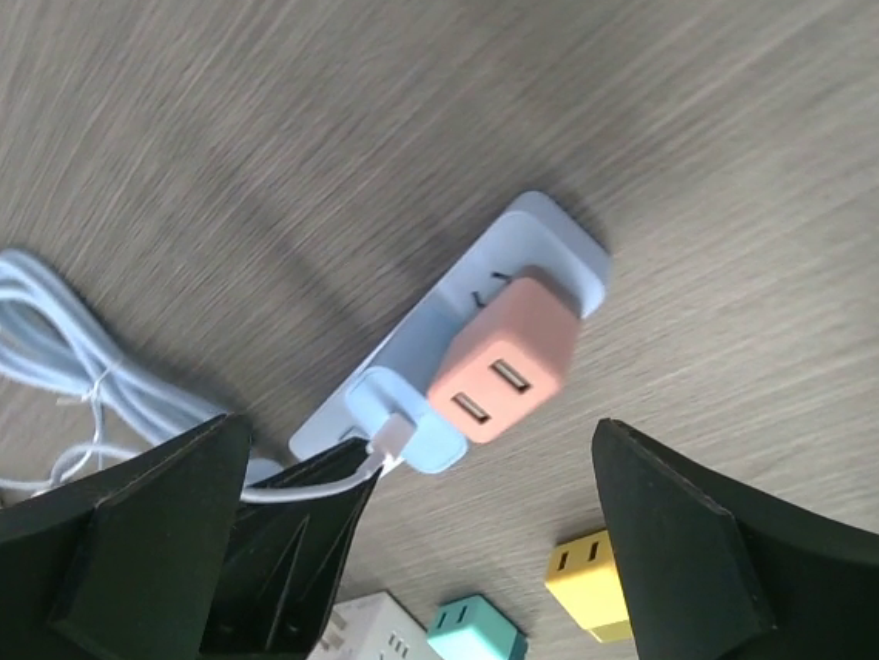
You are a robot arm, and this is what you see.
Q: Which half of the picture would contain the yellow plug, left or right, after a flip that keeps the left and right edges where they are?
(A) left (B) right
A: (B)
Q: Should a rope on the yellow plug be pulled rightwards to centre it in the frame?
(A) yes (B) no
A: (B)
